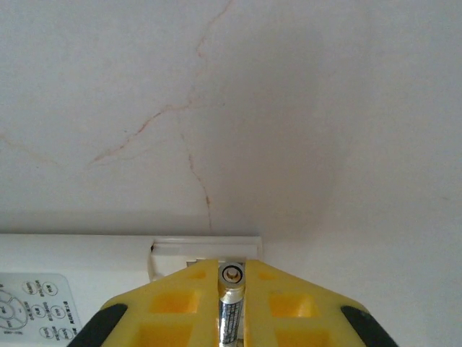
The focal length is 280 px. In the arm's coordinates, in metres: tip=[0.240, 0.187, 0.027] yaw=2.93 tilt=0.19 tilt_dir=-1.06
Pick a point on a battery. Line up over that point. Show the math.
Battery: at (231, 308)
Where the gripper would land: (233, 275)
Error right in the picture ≈ 0.000 m
Error up in the picture ≈ -0.008 m
Picture right, in the arm's axes = (cos(yaw), sin(yaw)) = (cos(2.93), sin(2.93)) = (-0.978, 0.210)
Picture up, in the arm's axes = (-sin(yaw), cos(yaw)) = (-0.210, -0.978)
Move = error right × picture right + error up × picture up = 0.000 × (-0.978, 0.210) + (-0.008) × (-0.210, -0.978) = (0.002, 0.008) m
Target = tip + move = (0.240, 0.187) + (0.002, 0.008) = (0.242, 0.195) m
Length of the move = √(0.002² + 0.008²) = 0.008 m
Lined up before moving (within 0.02 m)? 0.008 < 0.02, so yes
